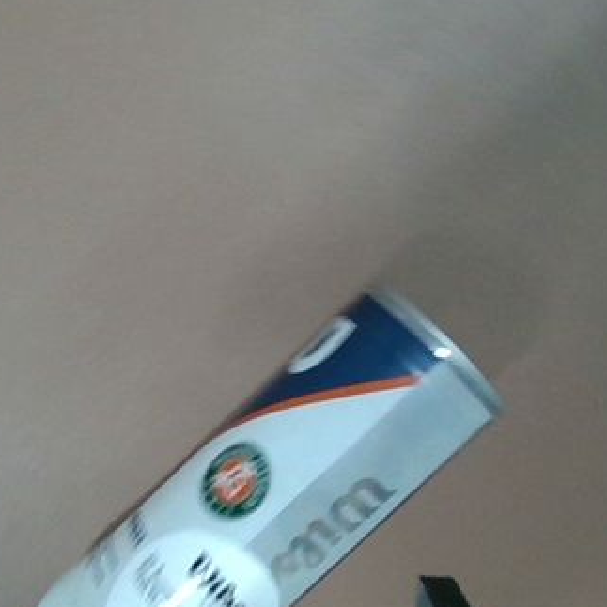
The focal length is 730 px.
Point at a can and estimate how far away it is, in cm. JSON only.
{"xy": [378, 401], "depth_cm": 26.8}
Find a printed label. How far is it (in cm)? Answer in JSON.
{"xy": [194, 598], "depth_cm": 27.3}
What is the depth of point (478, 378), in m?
0.267
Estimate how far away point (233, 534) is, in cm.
27.2
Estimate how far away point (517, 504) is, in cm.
34.6
